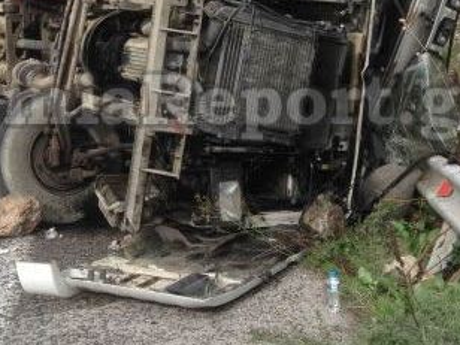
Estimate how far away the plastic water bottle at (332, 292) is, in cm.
405.9
